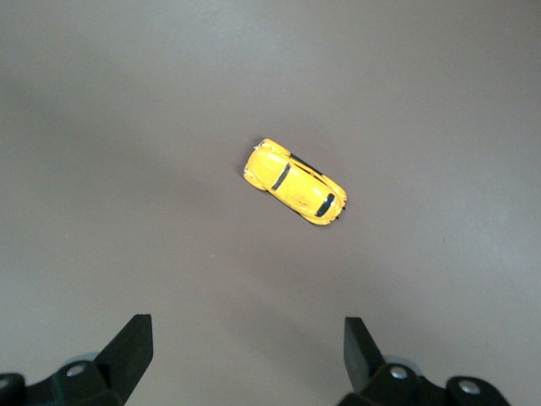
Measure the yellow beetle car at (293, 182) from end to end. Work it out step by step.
Physical size ≈ 10.4 cm
Opposite edges: (251, 155), (340, 212)
Apparent size = √((340 − 251)² + (212 − 155)²) = 106 px
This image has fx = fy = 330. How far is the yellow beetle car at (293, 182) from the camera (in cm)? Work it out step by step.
Distance = focal length × physical size / apparent size = 330 × 10.4 / 106 = 32.4 cm
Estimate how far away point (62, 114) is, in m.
0.349
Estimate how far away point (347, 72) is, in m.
0.322
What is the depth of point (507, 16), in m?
0.304
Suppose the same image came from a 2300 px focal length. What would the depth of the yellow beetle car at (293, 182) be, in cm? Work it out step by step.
Distance = focal length × physical size / apparent size = 2300 × 10.4 / 106 = 225.7 cm
